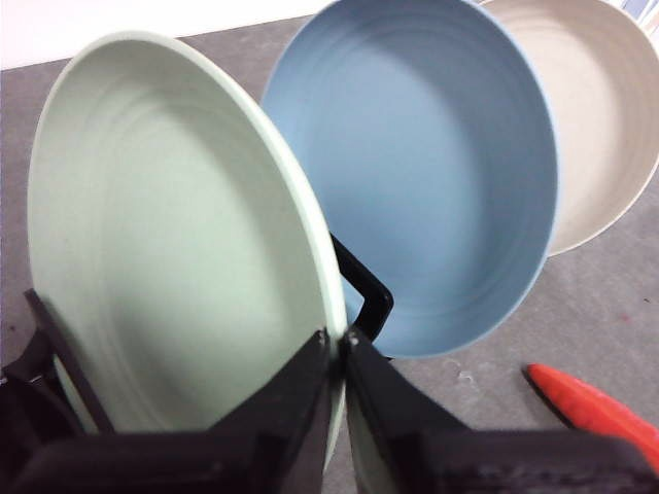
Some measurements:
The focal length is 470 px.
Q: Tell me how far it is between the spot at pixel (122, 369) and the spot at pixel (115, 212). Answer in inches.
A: Approx. 3.0 in.
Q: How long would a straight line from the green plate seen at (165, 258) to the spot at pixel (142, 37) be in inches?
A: Approx. 3.2 in.
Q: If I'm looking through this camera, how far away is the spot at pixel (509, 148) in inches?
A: Approx. 8.7 in.
